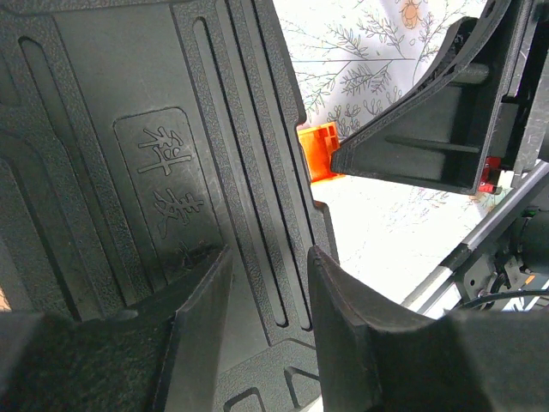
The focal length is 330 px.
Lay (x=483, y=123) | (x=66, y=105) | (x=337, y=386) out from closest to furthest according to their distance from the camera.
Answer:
(x=337, y=386) < (x=66, y=105) < (x=483, y=123)

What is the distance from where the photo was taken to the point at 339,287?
9.5 centimetres

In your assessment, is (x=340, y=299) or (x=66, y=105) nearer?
(x=340, y=299)

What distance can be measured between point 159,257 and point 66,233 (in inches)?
1.32

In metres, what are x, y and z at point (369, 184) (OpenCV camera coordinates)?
(0.072, -0.021, 0.258)

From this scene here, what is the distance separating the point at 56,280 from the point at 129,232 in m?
0.028

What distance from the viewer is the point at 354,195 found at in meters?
0.254

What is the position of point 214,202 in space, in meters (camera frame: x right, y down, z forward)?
(-0.026, -0.004, 0.141)

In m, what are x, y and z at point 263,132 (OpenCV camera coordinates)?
(-0.006, -0.035, 0.148)

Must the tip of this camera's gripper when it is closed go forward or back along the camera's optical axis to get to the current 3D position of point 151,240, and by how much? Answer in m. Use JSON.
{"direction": "back", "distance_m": 0.020}

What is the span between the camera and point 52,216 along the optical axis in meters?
0.113

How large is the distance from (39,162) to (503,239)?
36.7 centimetres

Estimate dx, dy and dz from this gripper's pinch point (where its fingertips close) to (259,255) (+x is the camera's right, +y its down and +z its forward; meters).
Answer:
(-0.004, 0.001, 0.001)

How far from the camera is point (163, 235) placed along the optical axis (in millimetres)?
131

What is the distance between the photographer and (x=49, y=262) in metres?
0.112

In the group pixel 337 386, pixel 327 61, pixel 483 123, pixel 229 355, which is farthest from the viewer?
pixel 327 61

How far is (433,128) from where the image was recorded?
18.5 centimetres

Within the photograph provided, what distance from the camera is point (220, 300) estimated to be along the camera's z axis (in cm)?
12.3

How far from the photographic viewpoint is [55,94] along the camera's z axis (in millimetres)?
111

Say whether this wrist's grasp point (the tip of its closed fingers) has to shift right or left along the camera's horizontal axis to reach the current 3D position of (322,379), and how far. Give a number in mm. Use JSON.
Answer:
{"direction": "right", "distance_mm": 19}

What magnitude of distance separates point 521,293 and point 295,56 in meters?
0.265

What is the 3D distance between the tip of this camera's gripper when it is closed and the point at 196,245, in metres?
0.032

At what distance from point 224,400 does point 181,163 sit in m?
0.106

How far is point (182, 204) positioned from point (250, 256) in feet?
0.123

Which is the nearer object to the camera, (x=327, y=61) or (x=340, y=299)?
(x=340, y=299)

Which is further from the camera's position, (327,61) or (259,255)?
(327,61)

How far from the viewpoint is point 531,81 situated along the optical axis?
16.5 centimetres
